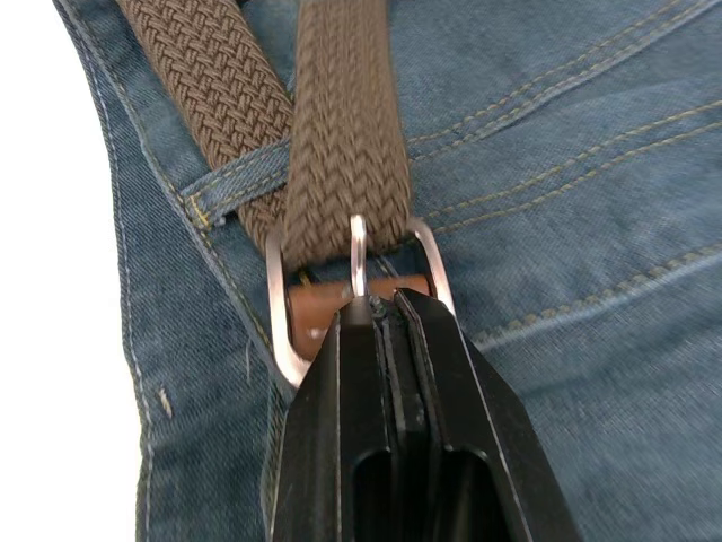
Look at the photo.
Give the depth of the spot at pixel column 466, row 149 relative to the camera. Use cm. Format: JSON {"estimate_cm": 12.3}
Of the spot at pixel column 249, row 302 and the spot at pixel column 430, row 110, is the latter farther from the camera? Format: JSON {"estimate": true}
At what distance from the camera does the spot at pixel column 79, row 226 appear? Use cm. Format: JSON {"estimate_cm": 12.6}
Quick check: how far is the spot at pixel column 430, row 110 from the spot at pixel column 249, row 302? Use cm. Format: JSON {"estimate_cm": 7.5}
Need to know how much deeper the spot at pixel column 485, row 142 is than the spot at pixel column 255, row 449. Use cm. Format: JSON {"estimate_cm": 3.0}
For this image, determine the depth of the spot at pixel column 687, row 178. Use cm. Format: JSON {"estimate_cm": 11.2}
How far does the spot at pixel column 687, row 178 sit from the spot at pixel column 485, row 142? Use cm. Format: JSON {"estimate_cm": 5.1}
